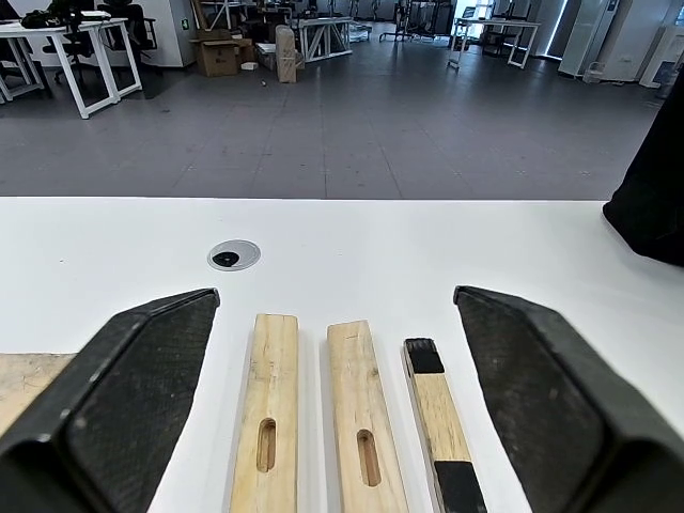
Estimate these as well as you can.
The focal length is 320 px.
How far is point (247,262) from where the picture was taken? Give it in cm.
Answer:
Approximately 36.3 cm.
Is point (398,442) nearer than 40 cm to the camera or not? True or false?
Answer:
true
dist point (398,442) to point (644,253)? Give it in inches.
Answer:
~16.2 in
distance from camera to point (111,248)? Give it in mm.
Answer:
Point (111,248) sits about 372 mm away.
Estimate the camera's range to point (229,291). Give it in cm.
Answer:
Close to 32.8 cm.
